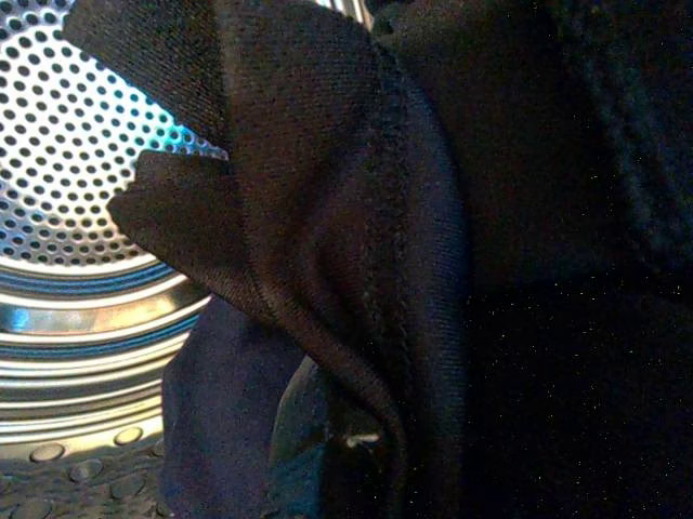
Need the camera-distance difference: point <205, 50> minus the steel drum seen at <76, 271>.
Approximately -360 millimetres.

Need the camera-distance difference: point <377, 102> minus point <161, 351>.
Approximately -380 millimetres.

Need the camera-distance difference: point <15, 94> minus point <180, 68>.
Approximately 309 millimetres.

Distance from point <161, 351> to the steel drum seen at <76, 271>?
Approximately 112 millimetres.

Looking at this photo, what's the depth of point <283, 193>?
Approximately 59 millimetres.

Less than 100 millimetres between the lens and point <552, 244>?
Yep.

